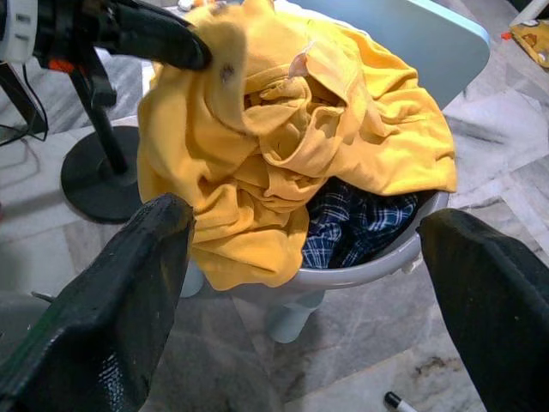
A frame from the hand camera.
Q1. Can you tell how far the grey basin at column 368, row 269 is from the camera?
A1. 33.7 cm

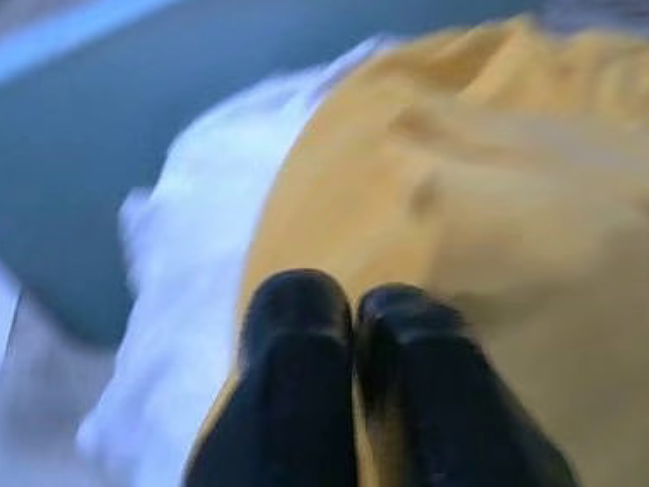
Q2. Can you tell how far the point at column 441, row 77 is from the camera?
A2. 32.6 cm

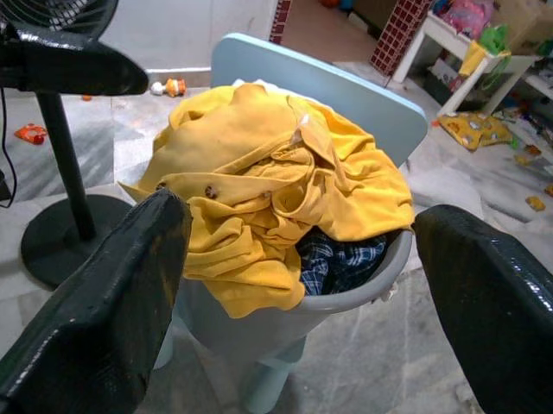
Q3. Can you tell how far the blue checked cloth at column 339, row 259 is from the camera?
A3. 41.3 cm

